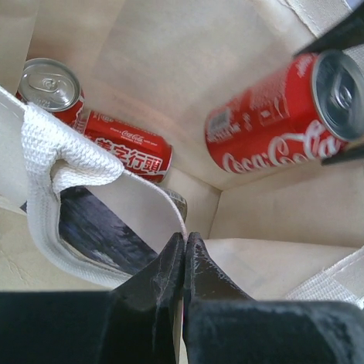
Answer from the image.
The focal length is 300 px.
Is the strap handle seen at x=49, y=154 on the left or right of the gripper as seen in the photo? left
